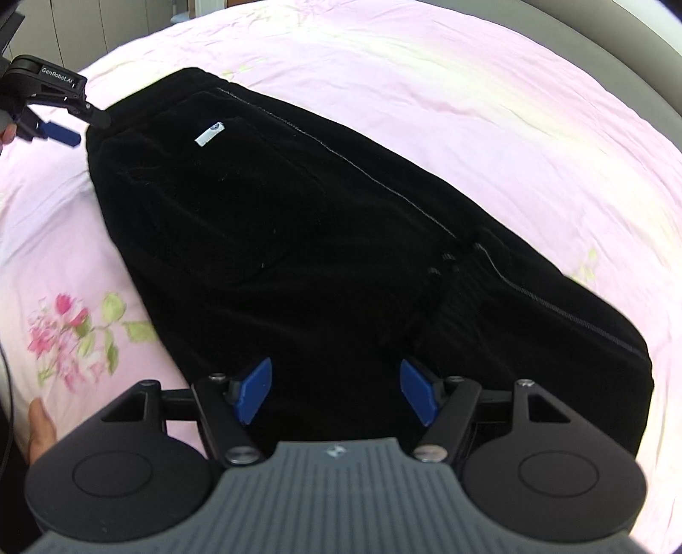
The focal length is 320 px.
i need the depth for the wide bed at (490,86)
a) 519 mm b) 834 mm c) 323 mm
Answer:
a)
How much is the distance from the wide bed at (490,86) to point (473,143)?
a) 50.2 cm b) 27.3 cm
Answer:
b)
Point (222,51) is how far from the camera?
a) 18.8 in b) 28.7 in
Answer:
a)
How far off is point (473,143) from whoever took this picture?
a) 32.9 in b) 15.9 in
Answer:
b)
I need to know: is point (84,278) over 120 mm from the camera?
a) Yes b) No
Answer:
a)
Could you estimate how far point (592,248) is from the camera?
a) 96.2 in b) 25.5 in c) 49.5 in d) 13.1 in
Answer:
d)
